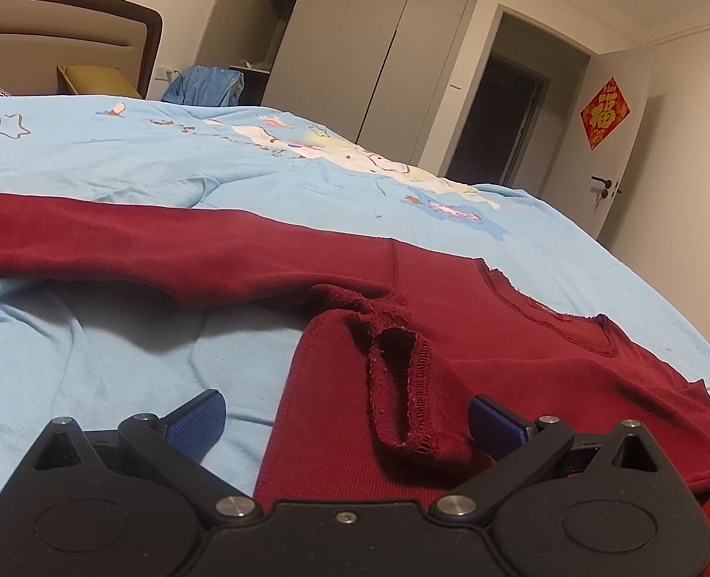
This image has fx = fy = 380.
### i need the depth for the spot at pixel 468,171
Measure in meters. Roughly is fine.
About 4.01 meters.

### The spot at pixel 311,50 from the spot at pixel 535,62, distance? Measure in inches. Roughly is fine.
About 93 inches.

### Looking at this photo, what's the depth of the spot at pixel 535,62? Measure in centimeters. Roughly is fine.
About 308 centimeters.

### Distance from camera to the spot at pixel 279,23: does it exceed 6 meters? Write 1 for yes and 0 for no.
0

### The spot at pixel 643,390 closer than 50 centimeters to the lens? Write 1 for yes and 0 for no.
1

